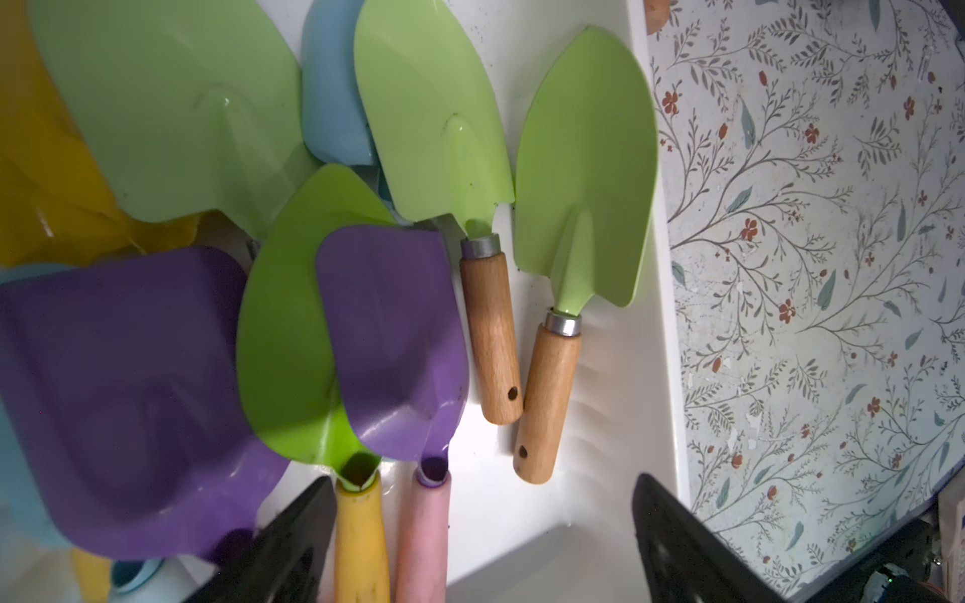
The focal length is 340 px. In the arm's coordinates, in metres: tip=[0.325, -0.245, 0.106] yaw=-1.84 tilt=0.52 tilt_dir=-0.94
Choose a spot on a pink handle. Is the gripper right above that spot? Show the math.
Pink handle: at (423, 541)
Going straight down, the gripper lands at: (445, 426)
Error right in the image ≈ -0.009 m
Error up in the image ≈ -0.047 m
Image right, in the arm's axes = (cos(yaw), sin(yaw)) = (cos(-1.84), sin(-1.84)) = (-0.266, -0.964)
Image up, in the arm's axes = (-sin(yaw), cos(yaw)) = (0.964, -0.266)
Move = error right × image right + error up × image up = -0.009 × (-0.266, -0.964) + (-0.047) × (0.964, -0.266) = (-0.043, 0.021) m
Target = tip + move = (0.325, -0.245) + (-0.043, 0.021) = (0.282, -0.224) m
Length of the move = √((-0.043)² + 0.021²) = 0.048 m
Lined up (within 0.02 m)? 0.048 ≥ 0.02, so no
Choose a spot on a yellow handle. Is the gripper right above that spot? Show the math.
Yellow handle: at (360, 530)
Going straight down, the gripper lands at: (445, 426)
Error right in the image ≈ -0.033 m
Error up in the image ≈ -0.034 m
Image right, in the arm's axes = (cos(yaw), sin(yaw)) = (cos(-1.84), sin(-1.84)) = (-0.266, -0.964)
Image up, in the arm's axes = (-sin(yaw), cos(yaw)) = (0.964, -0.266)
Move = error right × image right + error up × image up = -0.033 × (-0.266, -0.964) + (-0.034) × (0.964, -0.266) = (-0.024, 0.041) m
Target = tip + move = (0.325, -0.245) + (-0.024, 0.041) = (0.301, -0.204) m
Length of the move = √((-0.024)² + 0.041²) = 0.048 m
Lined up (within 0.02 m)? 0.048 ≥ 0.02, so no
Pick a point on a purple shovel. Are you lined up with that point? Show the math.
Purple shovel: at (383, 271)
Going straight down, the gripper lands at: (445, 426)
Error right in the image ≈ -0.023 m
Error up in the image ≈ 0.059 m
Image right, in the arm's axes = (cos(yaw), sin(yaw)) = (cos(-1.84), sin(-1.84)) = (-0.266, -0.964)
Image up, in the arm's axes = (-sin(yaw), cos(yaw)) = (0.964, -0.266)
Move = error right × image right + error up × image up = -0.023 × (-0.266, -0.964) + 0.059 × (0.964, -0.266) = (0.063, 0.006) m
Target = tip + move = (0.325, -0.245) + (0.063, 0.006) = (0.388, -0.239) m
Length of the move = √(0.063² + 0.006²) = 0.063 m
Lined up (within 0.02 m)? 0.063 ≥ 0.02, so no
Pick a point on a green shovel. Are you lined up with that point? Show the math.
Green shovel: at (588, 143)
Going straight down, the gripper lands at: (445, 426)
Error right in the image ≈ 0.058 m
Error up in the image ≈ 0.107 m
Image right, in the arm's axes = (cos(yaw), sin(yaw)) = (cos(-1.84), sin(-1.84)) = (-0.266, -0.964)
Image up, in the arm's axes = (-sin(yaw), cos(yaw)) = (0.964, -0.266)
Move = error right × image right + error up × image up = 0.058 × (-0.266, -0.964) + 0.107 × (0.964, -0.266) = (0.088, -0.084) m
Target = tip + move = (0.325, -0.245) + (0.088, -0.084) = (0.413, -0.329) m
Length of the move = √(0.088² + (-0.084)²) = 0.122 m
Lined up (within 0.02 m)? 0.122 ≥ 0.02, so no
